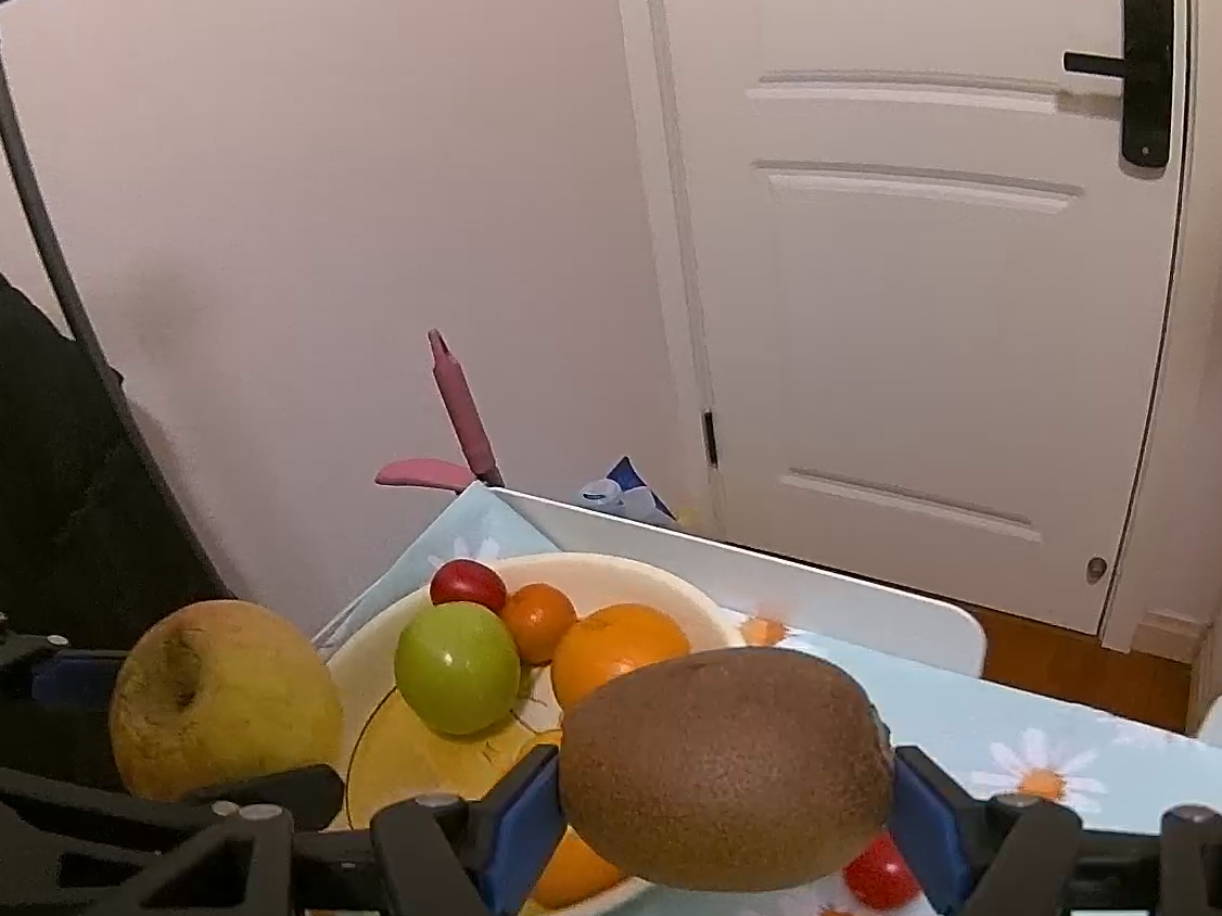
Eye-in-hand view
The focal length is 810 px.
<question>What horizontal direction, left or right, takes the green apple at (455, 670) to the kiwi at (723, 767) in this picture?</question>
<answer>right</answer>
<question>Relative to the kiwi at (723, 767), is the green apple at (455, 670) closer to or farther from the camera?</question>
<answer>farther</answer>
<question>Is the kiwi at (723, 767) narrower than 2 cm or not? True or false?</question>
<answer>false</answer>
